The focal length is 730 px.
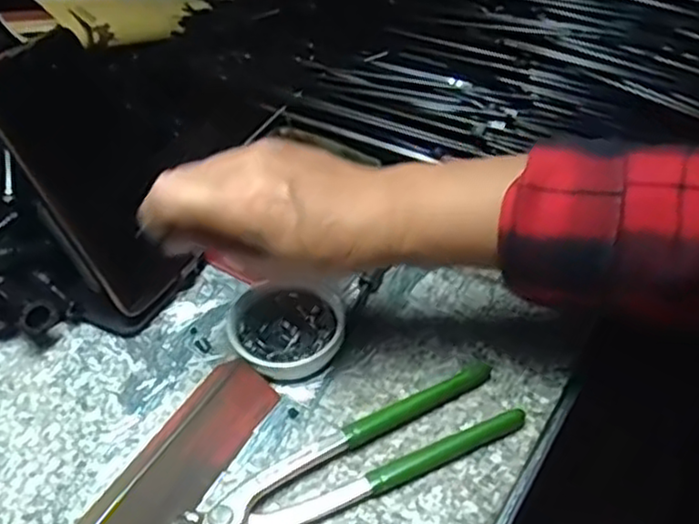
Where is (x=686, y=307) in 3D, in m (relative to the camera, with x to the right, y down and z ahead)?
(0.163, 0.022, 0.344)

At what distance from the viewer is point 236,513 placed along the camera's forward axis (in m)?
0.377

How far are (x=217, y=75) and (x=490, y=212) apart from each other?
278 millimetres

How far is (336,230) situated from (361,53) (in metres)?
0.237

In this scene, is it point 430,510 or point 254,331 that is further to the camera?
point 254,331

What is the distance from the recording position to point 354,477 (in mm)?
404

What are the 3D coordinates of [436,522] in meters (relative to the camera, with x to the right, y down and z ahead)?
(0.047, 0.139, 0.382)

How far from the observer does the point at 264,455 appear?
16.43 inches

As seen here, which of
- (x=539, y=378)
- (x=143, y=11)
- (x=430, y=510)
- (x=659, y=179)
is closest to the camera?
(x=659, y=179)

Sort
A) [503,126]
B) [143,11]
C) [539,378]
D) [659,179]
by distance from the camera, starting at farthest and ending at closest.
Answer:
[143,11], [503,126], [539,378], [659,179]

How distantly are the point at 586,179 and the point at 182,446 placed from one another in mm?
258

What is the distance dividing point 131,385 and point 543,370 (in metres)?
0.258

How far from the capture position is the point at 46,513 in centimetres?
40.2

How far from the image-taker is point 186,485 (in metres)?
0.398

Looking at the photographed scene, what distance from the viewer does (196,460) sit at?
40.7 cm

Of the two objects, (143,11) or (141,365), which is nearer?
(141,365)

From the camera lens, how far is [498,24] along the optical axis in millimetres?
531

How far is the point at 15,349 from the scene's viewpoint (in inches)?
19.32

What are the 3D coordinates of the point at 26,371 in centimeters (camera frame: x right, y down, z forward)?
(-20.6, 7.0, 47.5)

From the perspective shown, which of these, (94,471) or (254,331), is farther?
(254,331)

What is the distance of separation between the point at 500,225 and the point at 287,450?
0.591 feet

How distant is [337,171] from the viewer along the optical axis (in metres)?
0.374

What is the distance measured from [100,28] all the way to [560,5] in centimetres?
37.6
